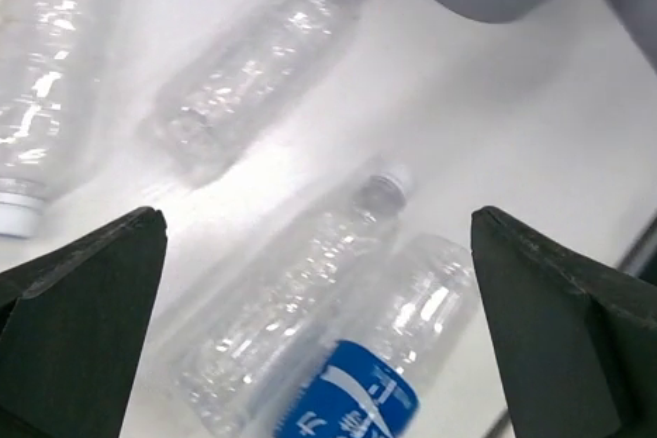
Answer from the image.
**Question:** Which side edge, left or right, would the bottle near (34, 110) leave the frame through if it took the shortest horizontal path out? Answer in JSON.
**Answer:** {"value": "left"}

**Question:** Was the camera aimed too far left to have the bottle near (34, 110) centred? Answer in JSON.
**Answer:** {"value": "no"}

